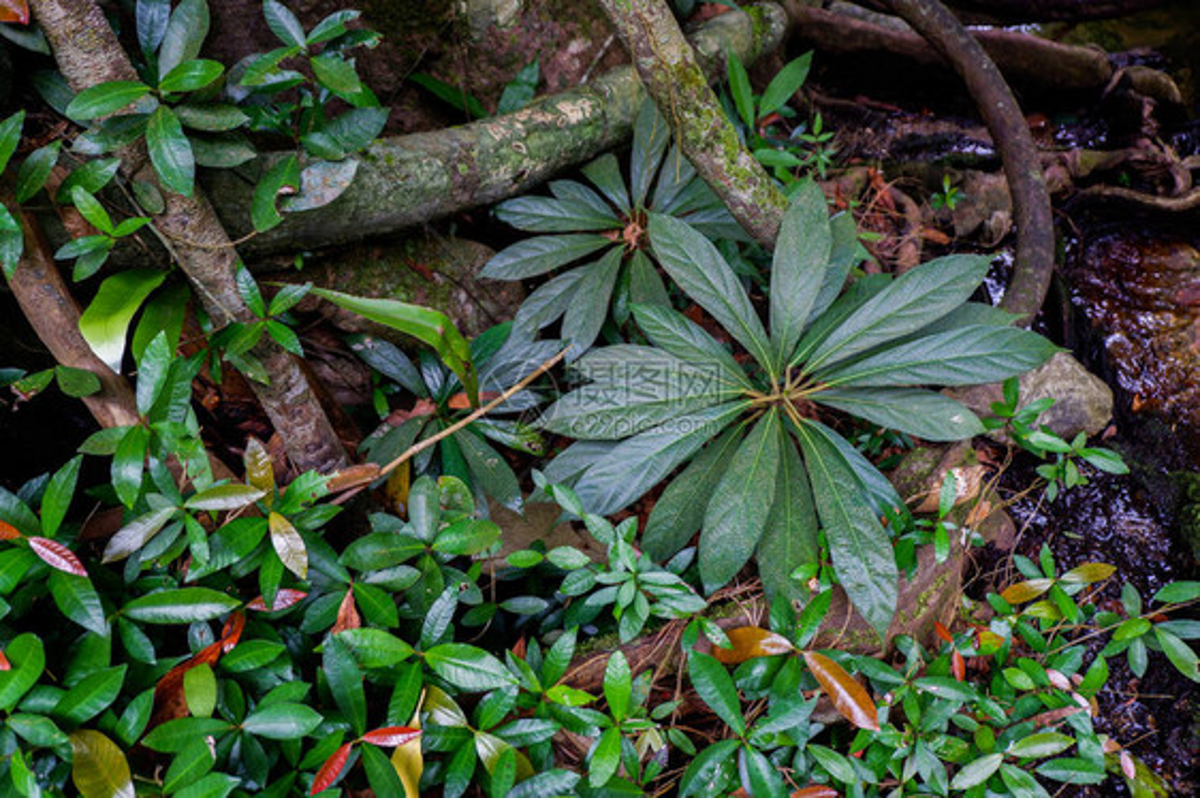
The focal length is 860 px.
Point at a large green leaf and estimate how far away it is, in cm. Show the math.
Pixel: (949, 359)
Edges: (818, 376), (1055, 346)
Span in pixels = √((1055 − 818)² + (376 − 346)²) = 239 px
True span ≈ 26.6 cm
Distance = focal length × true span ÷ span in pixels = 860 × 26.6 ÷ 239 = 95.7 cm
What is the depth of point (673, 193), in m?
1.218
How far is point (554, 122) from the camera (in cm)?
120.5
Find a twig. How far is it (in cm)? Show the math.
Pixel: (445, 432)
Edges: (338, 491), (569, 350)
Span in pixels = √((569 − 338)² + (491 − 350)²) = 271 px
True span ≈ 28.8 cm
Distance = focal length × true span ÷ span in pixels = 860 × 28.8 ÷ 271 = 91.4 cm
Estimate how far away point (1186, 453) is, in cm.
141.3
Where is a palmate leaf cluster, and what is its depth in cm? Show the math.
Pixel: (782, 402)
Edges: (577, 491), (1000, 312)
Span in pixels = √((1000 − 577)² + (491 − 312)²) = 459 px
True span ≈ 52.7 cm
Distance = focal length × true span ÷ span in pixels = 860 × 52.7 ÷ 459 = 98.7 cm
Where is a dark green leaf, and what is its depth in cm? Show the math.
Pixel: (741, 504)
Edges: (709, 592), (774, 408)
Span in pixels = √((774 − 709)² + (592 − 408)²) = 195 px
True span ≈ 21.1 cm
Distance = focal length × true span ÷ span in pixels = 860 × 21.1 ÷ 195 = 93.1 cm
